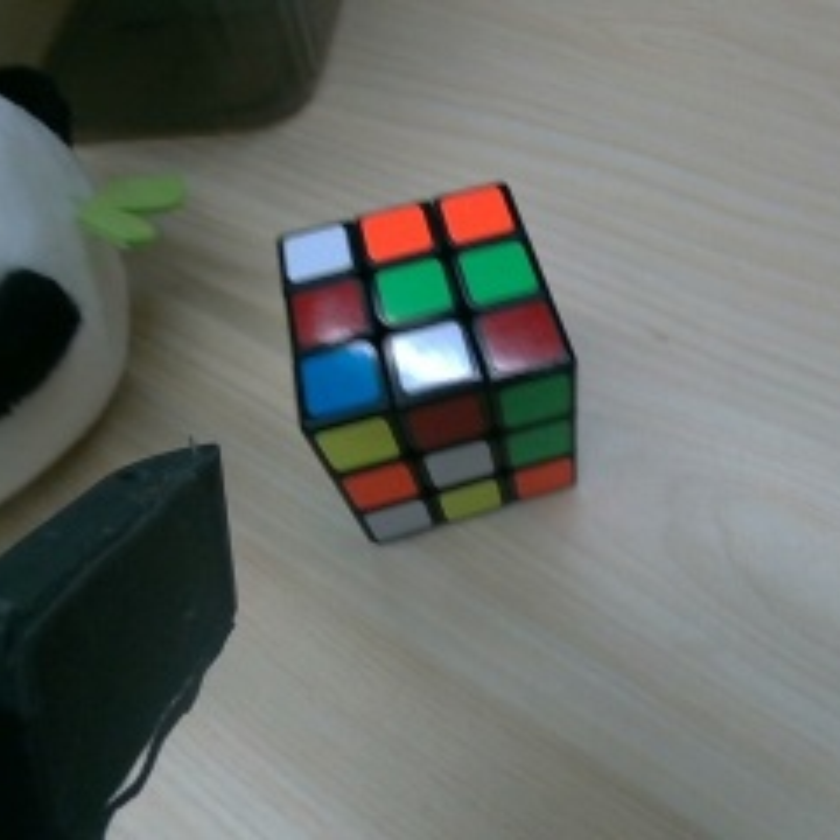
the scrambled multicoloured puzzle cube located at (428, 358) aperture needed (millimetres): 55
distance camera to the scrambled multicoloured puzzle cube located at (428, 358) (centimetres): 15.2
